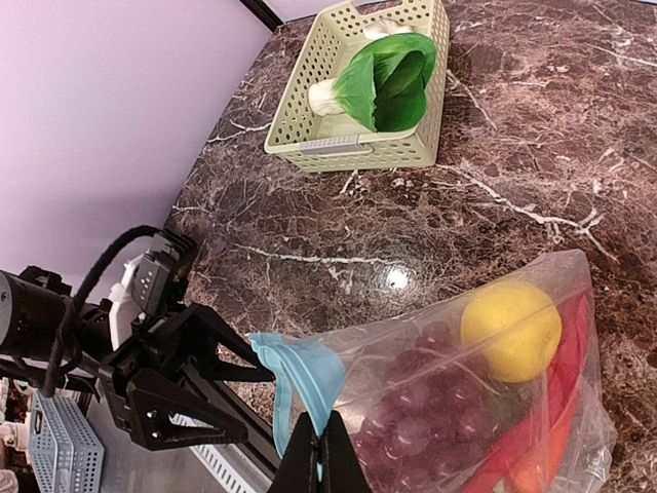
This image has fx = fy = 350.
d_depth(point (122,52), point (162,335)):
33.7 cm
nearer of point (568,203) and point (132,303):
point (132,303)
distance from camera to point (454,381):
21.8 cm
